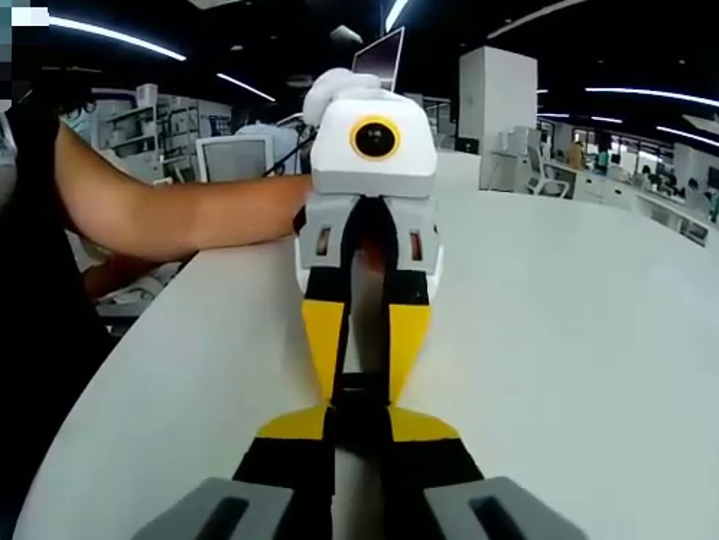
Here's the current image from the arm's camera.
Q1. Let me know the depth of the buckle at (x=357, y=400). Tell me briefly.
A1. The estimated depth of the buckle at (x=357, y=400) from the camera is 13.0 centimetres.

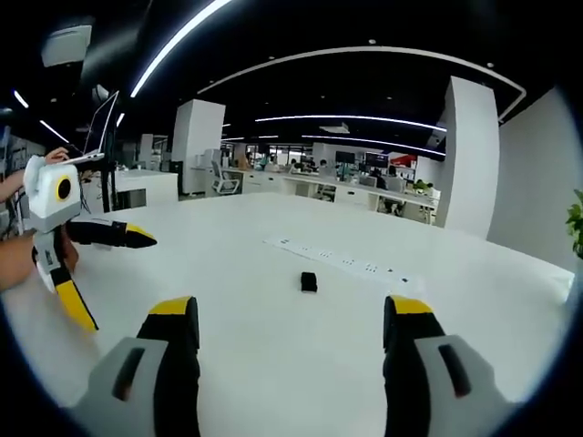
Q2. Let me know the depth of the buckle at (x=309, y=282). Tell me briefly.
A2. The estimated depth of the buckle at (x=309, y=282) from the camera is 23.4 centimetres.

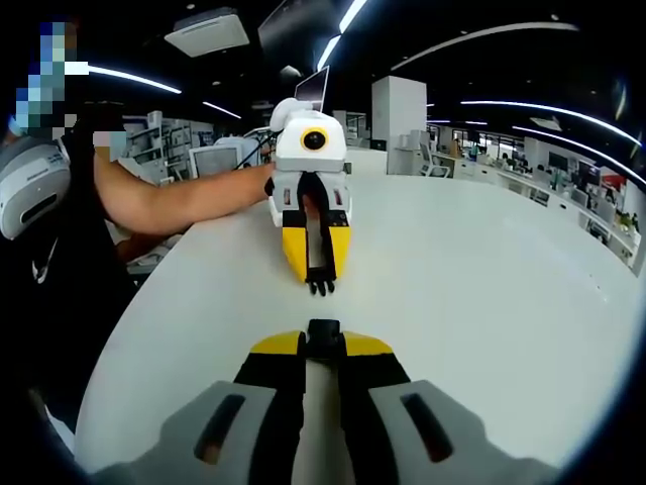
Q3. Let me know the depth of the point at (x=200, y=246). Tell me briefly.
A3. The estimated depth of the point at (x=200, y=246) from the camera is 25.3 centimetres.

